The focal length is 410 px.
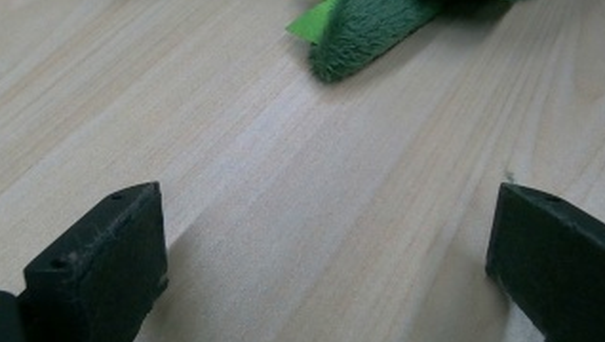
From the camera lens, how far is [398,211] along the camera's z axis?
11.1 cm

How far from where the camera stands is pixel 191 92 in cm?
13.0

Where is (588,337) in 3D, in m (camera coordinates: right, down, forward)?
(0.044, 0.026, 0.064)

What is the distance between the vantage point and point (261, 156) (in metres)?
0.12

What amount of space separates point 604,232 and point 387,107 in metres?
0.07

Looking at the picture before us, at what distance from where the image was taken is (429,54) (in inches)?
5.48

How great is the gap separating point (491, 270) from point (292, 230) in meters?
0.05

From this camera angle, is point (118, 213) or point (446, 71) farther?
point (446, 71)

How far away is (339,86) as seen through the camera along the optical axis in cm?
13.2

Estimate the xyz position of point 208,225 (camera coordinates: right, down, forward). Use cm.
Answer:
(-2.5, 1.4, 10.8)

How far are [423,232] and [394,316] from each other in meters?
0.02

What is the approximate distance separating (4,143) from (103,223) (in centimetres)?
7.6

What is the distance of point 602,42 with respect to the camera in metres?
0.14

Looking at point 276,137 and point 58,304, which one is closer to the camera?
point 58,304

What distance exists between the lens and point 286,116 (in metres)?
0.13

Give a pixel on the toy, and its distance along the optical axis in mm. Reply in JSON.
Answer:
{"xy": [381, 0], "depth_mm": 129}

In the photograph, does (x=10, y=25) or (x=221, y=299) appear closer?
(x=221, y=299)

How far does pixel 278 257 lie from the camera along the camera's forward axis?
104 millimetres
